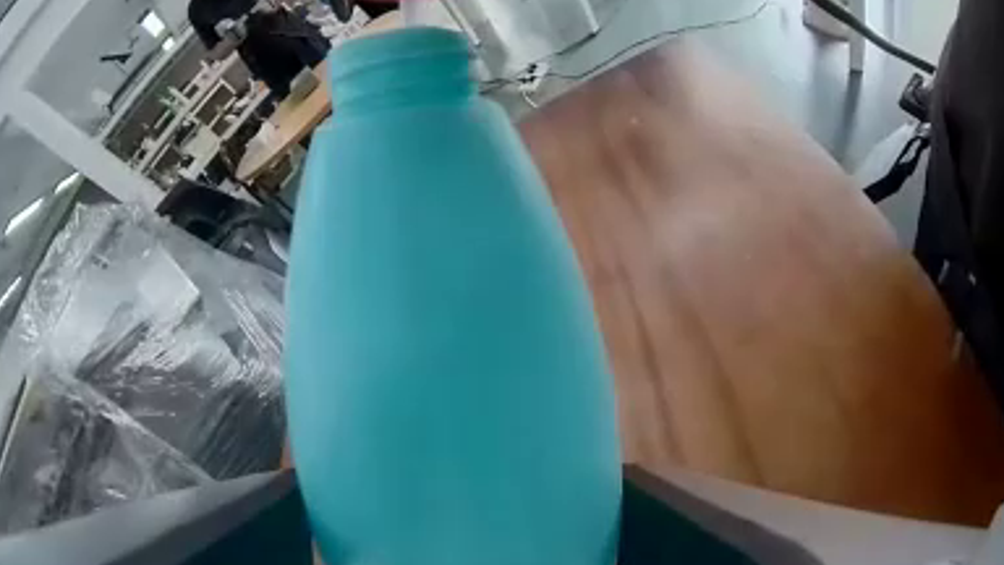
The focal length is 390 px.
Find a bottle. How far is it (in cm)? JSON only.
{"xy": [453, 432], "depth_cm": 5.7}
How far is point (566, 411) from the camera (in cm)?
6.1
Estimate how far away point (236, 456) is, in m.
0.502
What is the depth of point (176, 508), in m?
0.049
